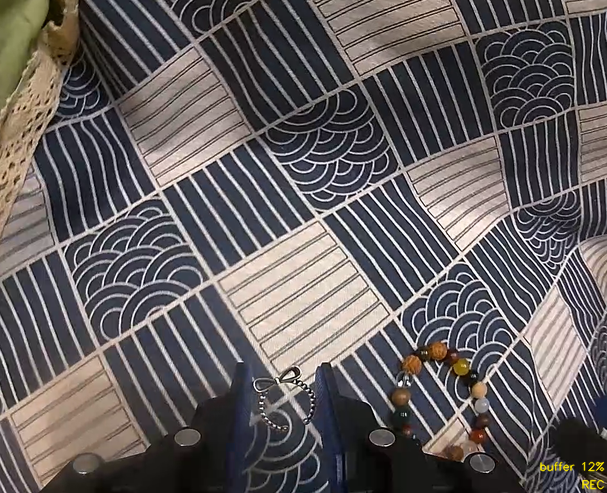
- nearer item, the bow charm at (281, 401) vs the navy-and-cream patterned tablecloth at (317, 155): bow charm
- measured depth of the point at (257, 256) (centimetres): 20
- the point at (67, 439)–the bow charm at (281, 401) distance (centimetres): 12
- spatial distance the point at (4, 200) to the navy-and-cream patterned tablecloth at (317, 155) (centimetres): 20
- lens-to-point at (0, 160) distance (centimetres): 12
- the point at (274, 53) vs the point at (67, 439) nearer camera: point at (67, 439)
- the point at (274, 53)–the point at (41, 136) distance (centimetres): 14
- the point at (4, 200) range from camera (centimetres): 13
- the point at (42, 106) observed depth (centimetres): 14
